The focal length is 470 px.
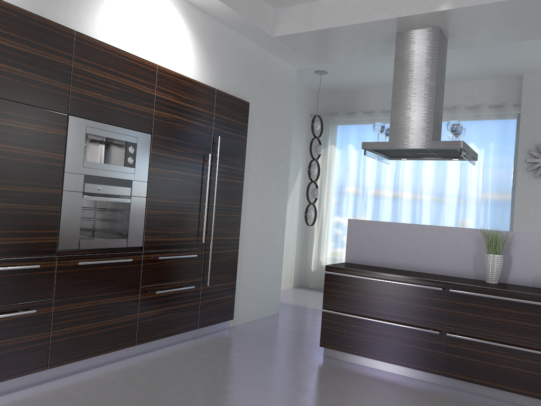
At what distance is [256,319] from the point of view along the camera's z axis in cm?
566

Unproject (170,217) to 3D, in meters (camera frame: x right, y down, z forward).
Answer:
(-0.90, 0.13, 4.23)

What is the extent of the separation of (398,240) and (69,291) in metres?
2.93

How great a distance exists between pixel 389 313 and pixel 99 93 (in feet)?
9.75

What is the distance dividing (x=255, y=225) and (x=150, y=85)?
2182 millimetres

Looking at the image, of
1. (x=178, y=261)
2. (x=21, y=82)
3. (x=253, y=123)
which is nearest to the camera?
(x=21, y=82)

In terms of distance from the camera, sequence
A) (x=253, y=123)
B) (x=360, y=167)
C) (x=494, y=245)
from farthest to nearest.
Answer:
(x=360, y=167) > (x=253, y=123) > (x=494, y=245)

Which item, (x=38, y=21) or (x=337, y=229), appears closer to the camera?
(x=38, y=21)

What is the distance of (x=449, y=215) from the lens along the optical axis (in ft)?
23.3

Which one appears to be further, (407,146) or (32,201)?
(407,146)

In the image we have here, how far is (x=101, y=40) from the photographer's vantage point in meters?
3.58

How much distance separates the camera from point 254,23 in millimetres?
4769

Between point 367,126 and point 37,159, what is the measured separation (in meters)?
5.80

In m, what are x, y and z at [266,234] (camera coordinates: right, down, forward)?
(-0.05, 0.39, 5.74)

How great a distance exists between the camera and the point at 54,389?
3196 mm

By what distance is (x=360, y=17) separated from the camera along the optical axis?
4.55 m

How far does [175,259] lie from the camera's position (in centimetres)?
432

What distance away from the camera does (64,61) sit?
10.7 feet

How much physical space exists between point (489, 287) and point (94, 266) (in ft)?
10.0

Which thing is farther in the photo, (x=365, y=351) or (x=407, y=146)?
(x=407, y=146)

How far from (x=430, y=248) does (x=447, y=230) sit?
226 mm

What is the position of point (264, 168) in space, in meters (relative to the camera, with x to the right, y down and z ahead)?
(-0.07, -0.41, 5.63)

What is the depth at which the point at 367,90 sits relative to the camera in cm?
795
